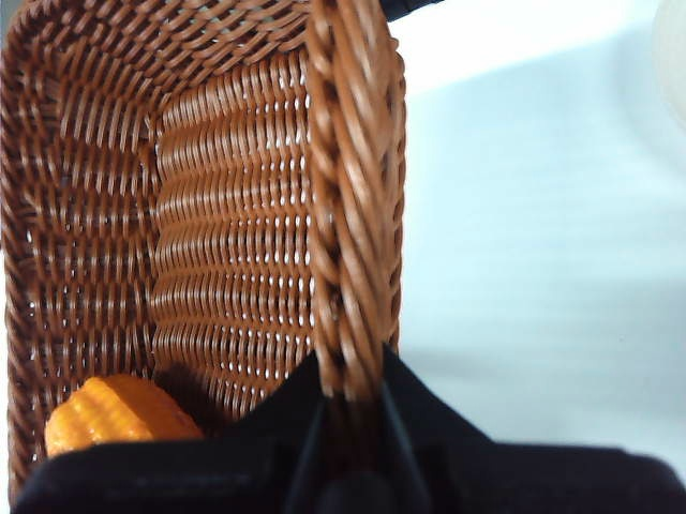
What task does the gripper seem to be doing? Gripping a basket's handle
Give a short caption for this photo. Gripper at a wicker basket
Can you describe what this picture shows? A dark gripper is at the handle of a brown wicker basket with a bumpy orange item inside, next to a pale, smooth surface.
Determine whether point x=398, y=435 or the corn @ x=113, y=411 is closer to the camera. point x=398, y=435
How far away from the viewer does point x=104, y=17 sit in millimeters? 198
